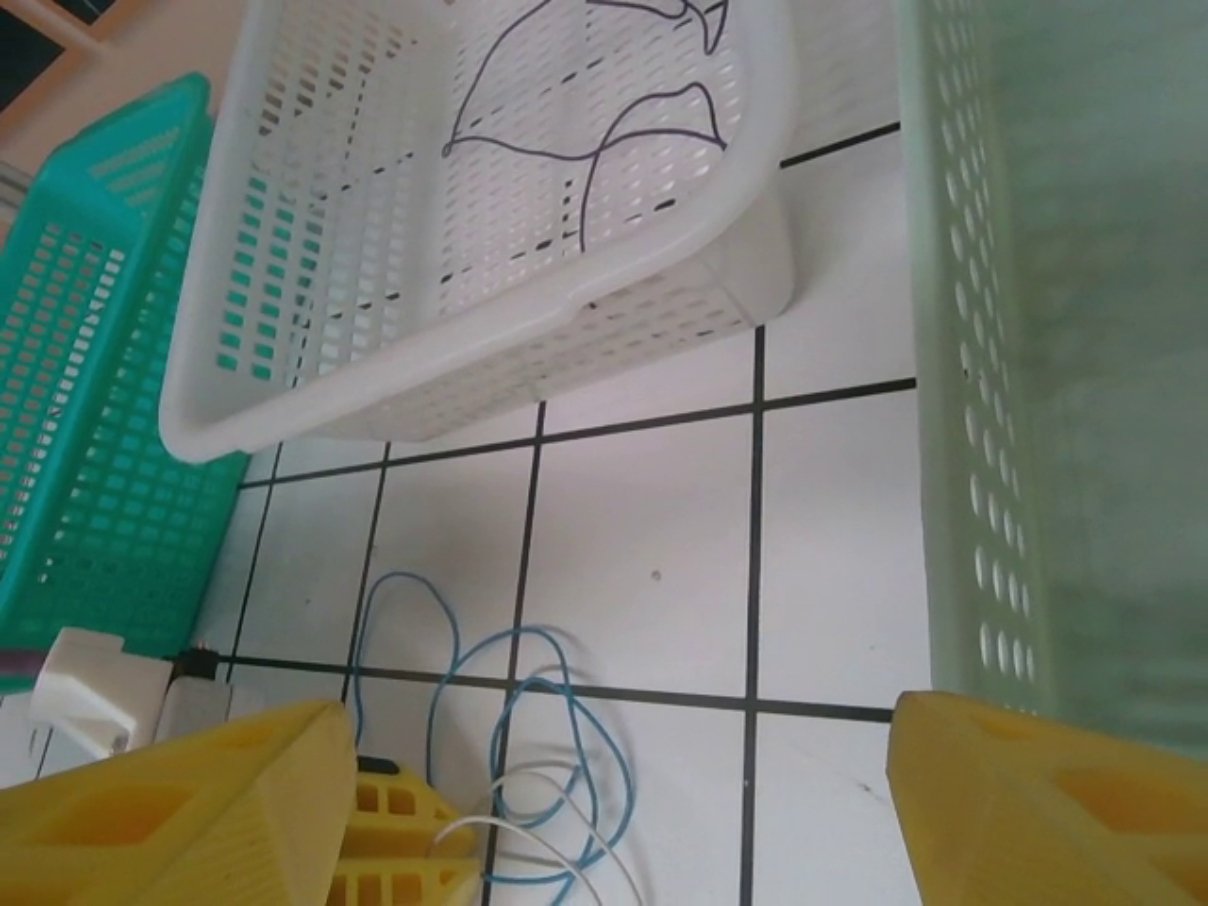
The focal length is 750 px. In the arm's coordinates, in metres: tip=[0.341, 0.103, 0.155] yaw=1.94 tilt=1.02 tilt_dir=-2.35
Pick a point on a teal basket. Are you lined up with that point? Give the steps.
Teal basket: at (110, 529)
Where the gripper would land if it went straight down: (911, 768)
Error right in the image ≈ -0.349 m
Error up in the image ≈ 0.119 m
Image right, in the arm's axes = (cos(yaw), sin(yaw)) = (cos(1.94), sin(1.94)) = (-0.361, 0.933)
Image up, in the arm's axes = (-sin(yaw), cos(yaw)) = (-0.933, -0.361)
Move = error right * image right + error up * image up = -0.349 * (-0.361, 0.933) + 0.119 * (-0.933, -0.361) = (0.015, -0.369) m
New position = tip + move = (0.341, 0.103) + (0.015, -0.369) = (0.356, -0.266) m
Length of the move = sqrt(0.015^2 + (-0.369)^2) = 0.369 m
Lined up (within 0.02 m)? 0.369 >= 0.02, so no
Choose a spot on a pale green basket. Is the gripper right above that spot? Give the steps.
Pale green basket: at (1054, 117)
Where the gripper would land if it went straight down: (911, 768)
Error right in the image ≈ 0.078 m
Error up in the image ≈ 0.182 m
Image right, in the arm's axes = (cos(yaw), sin(yaw)) = (cos(1.94), sin(1.94)) = (-0.361, 0.933)
Image up, in the arm's axes = (-sin(yaw), cos(yaw)) = (-0.933, -0.361)
Move = error right * image right + error up * image up = 0.078 * (-0.361, 0.933) + 0.182 * (-0.933, -0.361) = (-0.198, 0.007) m
New position = tip + move = (0.341, 0.103) + (-0.198, 0.007) = (0.143, 0.110) m
Length of the move = sqrt((-0.198)^2 + 0.007^2) = 0.198 m
Lined up (within 0.02 m)? 0.198 >= 0.02, so no
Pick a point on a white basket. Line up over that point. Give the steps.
White basket: at (397, 282)
Where the gripper would land if it went straight down: (911, 768)
Error right in the image ≈ -0.215 m
Error up in the image ≈ 0.245 m
Image right, in the arm's axes = (cos(yaw), sin(yaw)) = (cos(1.94), sin(1.94)) = (-0.361, 0.933)
Image up, in the arm's axes = (-sin(yaw), cos(yaw)) = (-0.933, -0.361)
Move = error right * image right + error up * image up = -0.215 * (-0.361, 0.933) + 0.245 * (-0.933, -0.361) = (-0.151, -0.289) m
New position = tip + move = (0.341, 0.103) + (-0.151, -0.289) = (0.190, -0.186) m
Length of the move = sqrt((-0.151)^2 + (-0.289)^2) = 0.326 m
Lined up before moving (within 0.02 m)? 0.326 >= 0.02, so no
